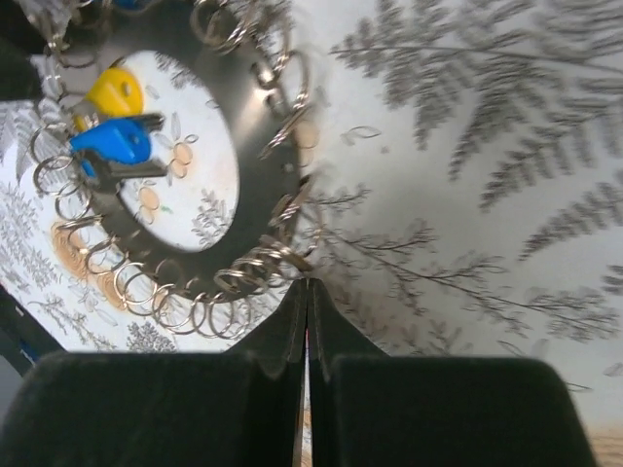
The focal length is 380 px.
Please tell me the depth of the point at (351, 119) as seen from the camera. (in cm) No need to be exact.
It's 12 centimetres away.
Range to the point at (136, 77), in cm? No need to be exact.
It's roughly 16 centimetres from the lens.
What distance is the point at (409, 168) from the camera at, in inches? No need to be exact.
Approximately 5 inches.
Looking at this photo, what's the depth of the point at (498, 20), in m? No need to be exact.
Roughly 0.09 metres.
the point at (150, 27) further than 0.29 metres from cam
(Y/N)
N
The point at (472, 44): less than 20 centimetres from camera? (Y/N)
Y
